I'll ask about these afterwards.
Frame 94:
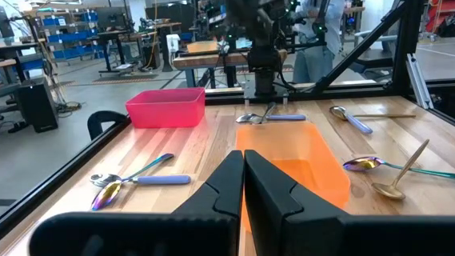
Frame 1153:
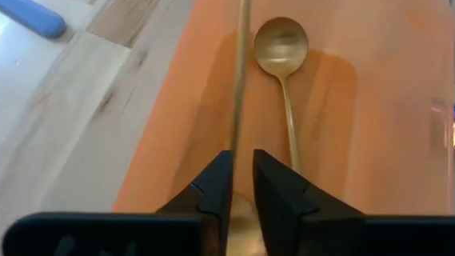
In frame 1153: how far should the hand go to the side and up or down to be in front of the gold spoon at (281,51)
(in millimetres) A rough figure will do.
Jog 30 millimetres to the right and 37 millimetres up.

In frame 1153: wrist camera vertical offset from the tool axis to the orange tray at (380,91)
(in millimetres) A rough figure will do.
The orange tray at (380,91) is 10 millimetres up.

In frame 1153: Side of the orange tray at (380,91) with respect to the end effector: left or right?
From what I can see, right.

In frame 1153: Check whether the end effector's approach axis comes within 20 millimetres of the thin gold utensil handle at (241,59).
no

